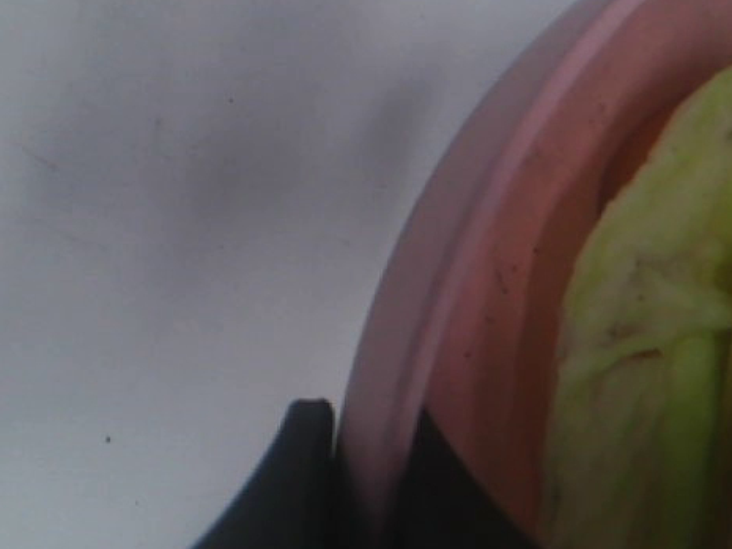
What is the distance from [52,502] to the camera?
0.738 ft

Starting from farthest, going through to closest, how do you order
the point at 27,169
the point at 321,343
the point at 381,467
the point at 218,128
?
the point at 321,343 > the point at 218,128 > the point at 27,169 > the point at 381,467

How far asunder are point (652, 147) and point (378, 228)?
0.461 feet

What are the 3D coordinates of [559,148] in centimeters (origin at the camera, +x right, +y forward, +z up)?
(3.1, 12.8, 2.0)

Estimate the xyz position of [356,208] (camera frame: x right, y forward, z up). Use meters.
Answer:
(-0.003, 0.258, 0.022)

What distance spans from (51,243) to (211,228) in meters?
0.045

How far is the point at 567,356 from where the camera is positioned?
5.05 inches

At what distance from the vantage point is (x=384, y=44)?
0.831ft

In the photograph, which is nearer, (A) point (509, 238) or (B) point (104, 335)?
(A) point (509, 238)

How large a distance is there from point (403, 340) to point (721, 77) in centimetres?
7.3

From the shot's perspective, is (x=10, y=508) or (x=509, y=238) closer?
(x=509, y=238)

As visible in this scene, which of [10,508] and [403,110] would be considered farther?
[403,110]

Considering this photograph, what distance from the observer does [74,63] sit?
20.9cm

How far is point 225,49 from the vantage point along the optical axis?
228mm

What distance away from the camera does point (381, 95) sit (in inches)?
10.06

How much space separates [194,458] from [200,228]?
0.234 feet

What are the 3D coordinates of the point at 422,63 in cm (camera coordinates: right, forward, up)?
(1.9, 26.1, 7.1)

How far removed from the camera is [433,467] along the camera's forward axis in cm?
9.5

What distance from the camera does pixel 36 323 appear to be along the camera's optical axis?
215 mm

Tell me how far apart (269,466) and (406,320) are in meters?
0.024

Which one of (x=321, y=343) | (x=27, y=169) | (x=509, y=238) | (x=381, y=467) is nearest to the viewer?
(x=381, y=467)

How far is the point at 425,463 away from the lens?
96 mm
